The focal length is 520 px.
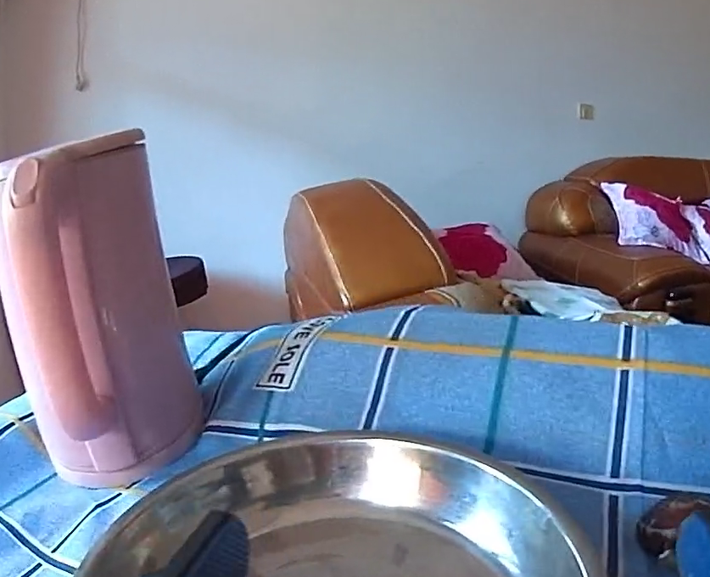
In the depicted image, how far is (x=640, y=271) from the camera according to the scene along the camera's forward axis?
1.80 m

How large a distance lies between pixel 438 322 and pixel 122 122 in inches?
89.39

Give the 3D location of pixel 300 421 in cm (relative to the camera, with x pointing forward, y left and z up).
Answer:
(33.9, 3.8, -8.7)

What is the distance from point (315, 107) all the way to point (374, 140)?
12.65 inches

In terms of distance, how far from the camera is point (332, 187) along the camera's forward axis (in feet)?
4.95

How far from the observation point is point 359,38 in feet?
7.45

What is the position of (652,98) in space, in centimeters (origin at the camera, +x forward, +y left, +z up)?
(259.5, -169.1, 121.2)

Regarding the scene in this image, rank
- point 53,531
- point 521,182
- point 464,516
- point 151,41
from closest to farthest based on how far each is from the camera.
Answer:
1. point 464,516
2. point 53,531
3. point 151,41
4. point 521,182

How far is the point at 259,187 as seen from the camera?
7.733ft

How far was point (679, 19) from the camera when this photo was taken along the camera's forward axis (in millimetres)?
2511

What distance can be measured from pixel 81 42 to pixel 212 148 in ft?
2.93

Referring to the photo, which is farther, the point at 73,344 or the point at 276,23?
the point at 276,23

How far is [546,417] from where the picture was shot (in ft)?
0.95

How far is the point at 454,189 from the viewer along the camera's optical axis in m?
2.52

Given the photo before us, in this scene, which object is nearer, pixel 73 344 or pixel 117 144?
pixel 73 344

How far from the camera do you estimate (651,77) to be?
2565 mm

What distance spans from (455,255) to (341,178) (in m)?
0.77

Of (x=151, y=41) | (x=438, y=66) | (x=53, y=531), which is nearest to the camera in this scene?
(x=53, y=531)

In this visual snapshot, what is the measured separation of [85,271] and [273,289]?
86.73 inches

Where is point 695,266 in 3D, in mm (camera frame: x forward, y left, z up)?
(1782, -1359, 131)

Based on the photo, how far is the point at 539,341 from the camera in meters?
0.32

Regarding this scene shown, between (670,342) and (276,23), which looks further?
(276,23)

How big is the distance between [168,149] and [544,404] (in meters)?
2.29
